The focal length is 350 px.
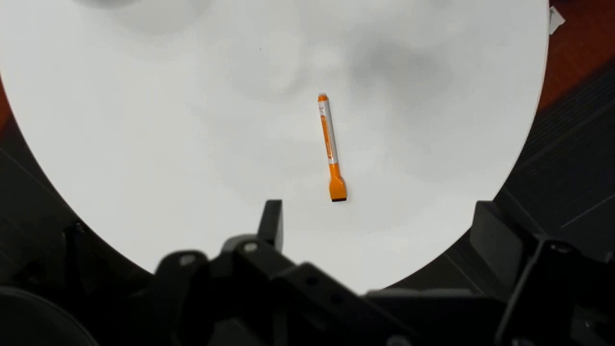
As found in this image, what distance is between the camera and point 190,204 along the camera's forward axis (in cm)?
46.6

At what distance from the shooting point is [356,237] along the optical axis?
44.9 cm

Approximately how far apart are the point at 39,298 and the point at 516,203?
158.2cm

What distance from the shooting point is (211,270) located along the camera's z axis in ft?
0.364

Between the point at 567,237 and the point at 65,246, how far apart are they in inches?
74.22

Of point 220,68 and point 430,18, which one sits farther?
point 220,68

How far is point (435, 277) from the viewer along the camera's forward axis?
1270mm

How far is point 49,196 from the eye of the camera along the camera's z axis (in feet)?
4.661

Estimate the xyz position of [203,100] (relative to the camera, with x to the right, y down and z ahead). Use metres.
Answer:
(-0.125, -0.086, 0.411)

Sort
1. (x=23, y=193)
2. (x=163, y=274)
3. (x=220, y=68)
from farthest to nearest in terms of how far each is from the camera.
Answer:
(x=23, y=193) > (x=220, y=68) > (x=163, y=274)

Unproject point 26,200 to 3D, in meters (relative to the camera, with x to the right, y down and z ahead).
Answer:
(-1.161, 0.106, 1.441)

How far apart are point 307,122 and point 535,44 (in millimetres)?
236

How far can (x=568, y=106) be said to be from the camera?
1.057m

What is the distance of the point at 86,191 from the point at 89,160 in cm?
4.8

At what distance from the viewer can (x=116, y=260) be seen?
4.953ft

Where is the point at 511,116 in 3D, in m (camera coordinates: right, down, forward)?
(0.208, -0.060, 0.366)

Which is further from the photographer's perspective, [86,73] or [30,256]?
[30,256]

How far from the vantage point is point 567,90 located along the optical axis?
1.034 metres

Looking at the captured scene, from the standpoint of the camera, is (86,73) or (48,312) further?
(48,312)

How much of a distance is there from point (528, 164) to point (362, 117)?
97.7 cm

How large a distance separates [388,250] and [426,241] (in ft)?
0.157

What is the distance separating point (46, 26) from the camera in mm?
408

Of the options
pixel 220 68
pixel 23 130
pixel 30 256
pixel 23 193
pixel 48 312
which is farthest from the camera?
pixel 30 256
